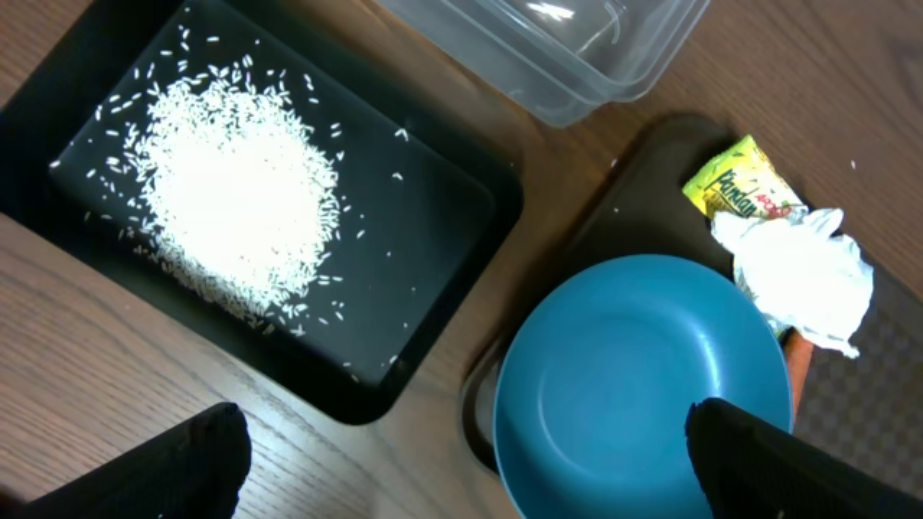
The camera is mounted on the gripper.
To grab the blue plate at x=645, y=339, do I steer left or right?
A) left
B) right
B) right
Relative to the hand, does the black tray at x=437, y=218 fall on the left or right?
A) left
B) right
A) left
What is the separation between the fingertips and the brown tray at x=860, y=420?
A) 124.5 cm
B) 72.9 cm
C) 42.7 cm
C) 42.7 cm
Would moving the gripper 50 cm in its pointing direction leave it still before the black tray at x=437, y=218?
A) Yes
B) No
B) No
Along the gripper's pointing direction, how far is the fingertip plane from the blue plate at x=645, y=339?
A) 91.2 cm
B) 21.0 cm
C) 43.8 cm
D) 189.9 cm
B) 21.0 cm
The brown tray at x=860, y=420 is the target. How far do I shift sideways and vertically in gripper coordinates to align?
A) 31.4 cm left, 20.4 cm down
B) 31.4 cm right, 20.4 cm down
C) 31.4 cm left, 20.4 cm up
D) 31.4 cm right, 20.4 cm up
B) 31.4 cm right, 20.4 cm down
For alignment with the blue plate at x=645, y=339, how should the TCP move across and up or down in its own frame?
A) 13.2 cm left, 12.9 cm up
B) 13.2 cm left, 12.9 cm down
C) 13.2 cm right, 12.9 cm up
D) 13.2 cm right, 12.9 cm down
D) 13.2 cm right, 12.9 cm down
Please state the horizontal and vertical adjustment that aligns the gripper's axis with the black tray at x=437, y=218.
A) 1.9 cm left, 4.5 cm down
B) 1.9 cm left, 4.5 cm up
A) 1.9 cm left, 4.5 cm down
